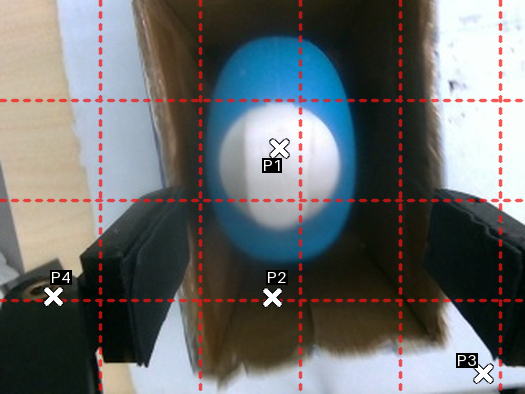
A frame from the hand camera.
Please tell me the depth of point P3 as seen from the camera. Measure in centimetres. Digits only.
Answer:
29.5
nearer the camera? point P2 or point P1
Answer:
point P1
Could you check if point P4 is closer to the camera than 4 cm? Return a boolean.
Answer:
false
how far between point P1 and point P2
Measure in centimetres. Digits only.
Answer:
9.8
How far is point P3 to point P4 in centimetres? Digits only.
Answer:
34.9
